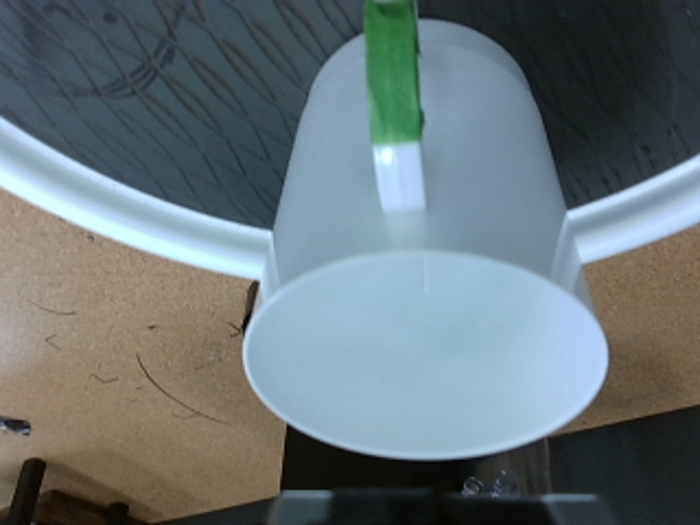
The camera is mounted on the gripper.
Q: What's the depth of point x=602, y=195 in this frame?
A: 20.7 cm.
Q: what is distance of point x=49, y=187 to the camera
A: 20.5 cm.
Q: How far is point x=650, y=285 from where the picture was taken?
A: 52.7 cm.
